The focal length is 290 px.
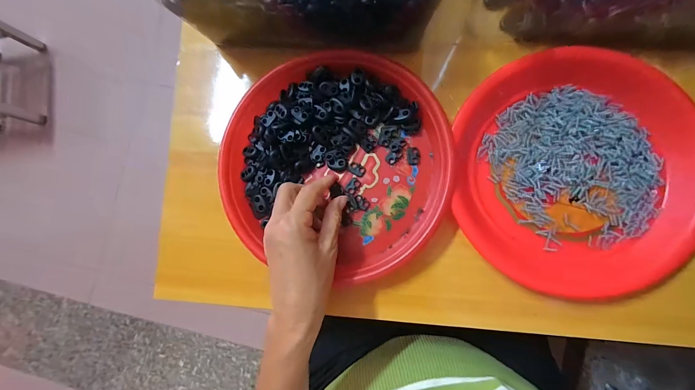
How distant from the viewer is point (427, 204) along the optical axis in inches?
12.22

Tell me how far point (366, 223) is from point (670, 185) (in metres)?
0.289

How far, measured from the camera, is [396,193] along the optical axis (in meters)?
0.313

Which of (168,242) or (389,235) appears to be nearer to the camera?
(389,235)

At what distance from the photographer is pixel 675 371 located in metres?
0.640

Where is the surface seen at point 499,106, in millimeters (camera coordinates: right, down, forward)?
(156, -91, 304)

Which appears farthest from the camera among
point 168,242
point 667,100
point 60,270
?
point 60,270

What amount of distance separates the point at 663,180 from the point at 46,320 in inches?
60.16

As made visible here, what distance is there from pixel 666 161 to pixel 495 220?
6.53 inches

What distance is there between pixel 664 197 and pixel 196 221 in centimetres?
51.2

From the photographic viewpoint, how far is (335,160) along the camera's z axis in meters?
0.318

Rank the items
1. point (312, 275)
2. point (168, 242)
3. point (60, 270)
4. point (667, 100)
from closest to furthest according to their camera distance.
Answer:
point (312, 275) < point (667, 100) < point (168, 242) < point (60, 270)

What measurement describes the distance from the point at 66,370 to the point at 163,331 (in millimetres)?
384

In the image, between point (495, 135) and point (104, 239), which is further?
point (104, 239)

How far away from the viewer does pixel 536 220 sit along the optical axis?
29.3cm

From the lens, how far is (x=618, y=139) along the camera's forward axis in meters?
0.285

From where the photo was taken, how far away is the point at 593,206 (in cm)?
28.8

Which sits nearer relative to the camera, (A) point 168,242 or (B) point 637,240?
(B) point 637,240

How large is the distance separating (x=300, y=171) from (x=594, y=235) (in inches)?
11.97

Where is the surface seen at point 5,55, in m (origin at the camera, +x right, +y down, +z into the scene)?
(-1.295, -0.529, 1.116)

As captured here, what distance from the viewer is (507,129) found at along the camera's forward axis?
30.3cm

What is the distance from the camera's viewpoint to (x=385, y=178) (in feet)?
1.034

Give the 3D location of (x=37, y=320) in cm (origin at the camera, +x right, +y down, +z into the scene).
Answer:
(-101.0, 41.1, 95.9)
